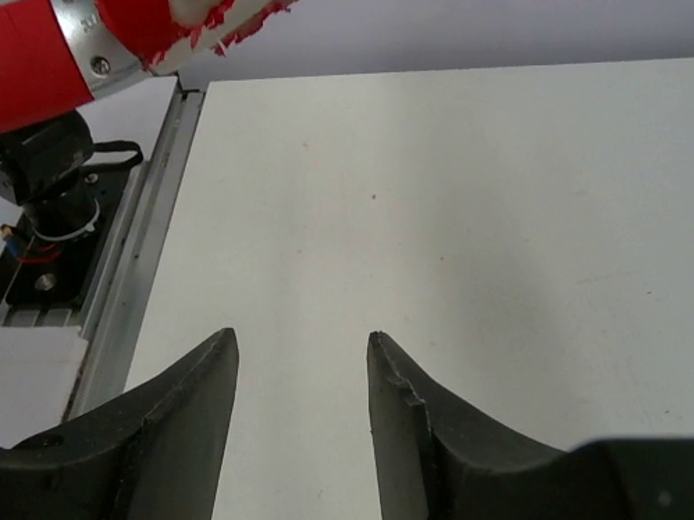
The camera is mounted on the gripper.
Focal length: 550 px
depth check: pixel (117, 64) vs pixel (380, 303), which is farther Pixel (380, 303).
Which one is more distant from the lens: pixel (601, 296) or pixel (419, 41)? Pixel (419, 41).
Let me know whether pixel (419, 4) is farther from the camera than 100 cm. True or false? False.
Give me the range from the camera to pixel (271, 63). 75.8 cm.
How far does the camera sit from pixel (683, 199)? 54.7 cm.
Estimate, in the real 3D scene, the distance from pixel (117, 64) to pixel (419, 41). 69.1 cm.
